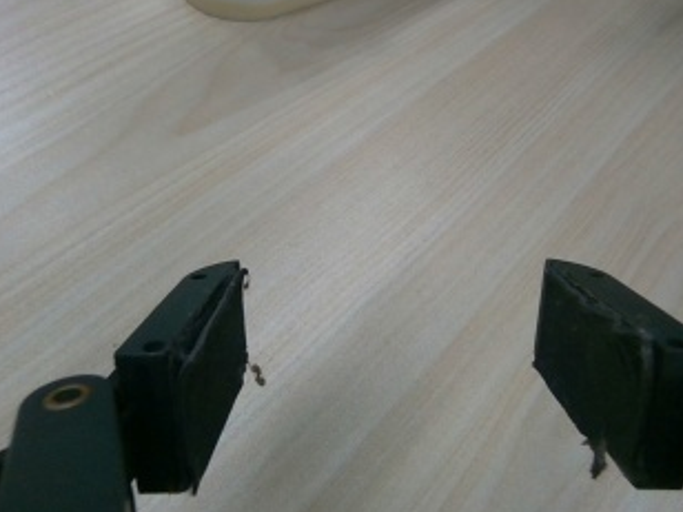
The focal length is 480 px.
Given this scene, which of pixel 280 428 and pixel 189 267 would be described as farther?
pixel 189 267

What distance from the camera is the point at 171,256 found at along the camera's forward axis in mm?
167

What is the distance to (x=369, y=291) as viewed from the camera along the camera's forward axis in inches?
6.55

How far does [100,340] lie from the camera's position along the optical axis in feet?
0.494

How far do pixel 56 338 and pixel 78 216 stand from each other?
0.046m

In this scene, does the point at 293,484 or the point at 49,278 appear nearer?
the point at 293,484

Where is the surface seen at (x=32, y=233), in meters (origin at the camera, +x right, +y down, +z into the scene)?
(-0.106, -0.008, 0.167)

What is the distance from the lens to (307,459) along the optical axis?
13.8 centimetres

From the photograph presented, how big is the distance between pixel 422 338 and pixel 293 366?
4.3 centimetres

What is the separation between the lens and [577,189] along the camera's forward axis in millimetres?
197

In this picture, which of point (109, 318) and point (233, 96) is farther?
point (233, 96)

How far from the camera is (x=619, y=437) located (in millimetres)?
72

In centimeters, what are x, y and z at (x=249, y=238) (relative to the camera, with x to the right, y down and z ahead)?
(-3.3, -0.6, 17.3)

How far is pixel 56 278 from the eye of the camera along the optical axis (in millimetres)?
160

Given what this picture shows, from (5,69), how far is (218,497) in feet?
0.638

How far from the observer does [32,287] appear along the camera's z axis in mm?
158

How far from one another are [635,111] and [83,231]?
0.244 metres

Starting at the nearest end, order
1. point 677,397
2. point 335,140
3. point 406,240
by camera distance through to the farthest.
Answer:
point 677,397, point 406,240, point 335,140

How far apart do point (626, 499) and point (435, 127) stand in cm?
15.2

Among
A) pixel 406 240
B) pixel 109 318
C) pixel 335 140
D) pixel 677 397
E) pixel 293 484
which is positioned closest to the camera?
pixel 677 397

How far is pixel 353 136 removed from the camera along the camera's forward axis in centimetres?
20.2

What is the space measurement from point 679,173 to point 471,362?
137 mm

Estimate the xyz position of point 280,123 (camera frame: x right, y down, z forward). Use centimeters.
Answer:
(-2.5, -5.6, 20.2)
